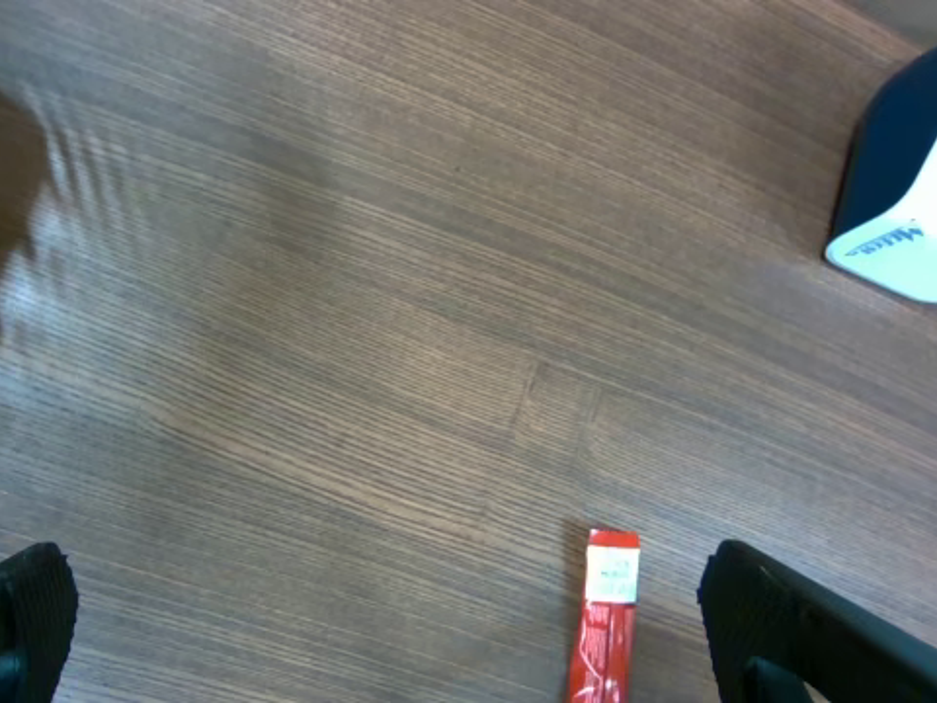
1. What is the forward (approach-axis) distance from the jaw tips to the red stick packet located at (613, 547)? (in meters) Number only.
0.166
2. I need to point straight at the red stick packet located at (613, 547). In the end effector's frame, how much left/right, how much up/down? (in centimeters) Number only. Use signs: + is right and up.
[11.0, -15.0]
